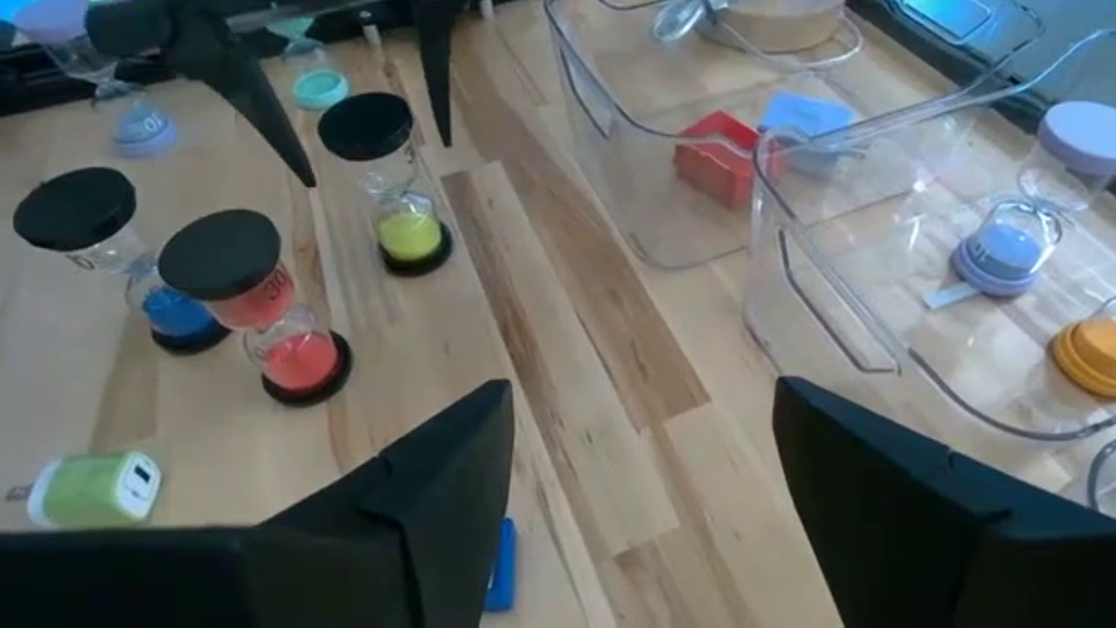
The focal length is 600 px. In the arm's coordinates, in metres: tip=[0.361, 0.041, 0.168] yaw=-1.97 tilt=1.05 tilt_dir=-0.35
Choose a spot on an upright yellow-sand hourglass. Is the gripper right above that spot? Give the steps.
Upright yellow-sand hourglass: pixel (408, 226)
Spot straight below the gripper: (660, 610)
Offset right in the image ≈ -0.135 m
Offset up in the image ≈ 0.196 m
Image right, in the arm's axes = (cos(yaw), sin(yaw)) = (cos(-1.97), sin(-1.97)) = (-0.389, -0.921)
Image up, in the arm's axes = (-sin(yaw), cos(yaw)) = (0.921, -0.389)
Move = offset right × image right + offset up × image up = -0.135 × (-0.389, -0.921) + 0.196 × (0.921, -0.389) = (0.233, 0.048) m
New position = tip + move = (0.361, 0.041) + (0.233, 0.048) = (0.594, 0.089) m
Length of the move = √(0.233² + 0.048²) = 0.238 m
Lined up (within 0.02 m)? 0.238 ≥ 0.02, so no
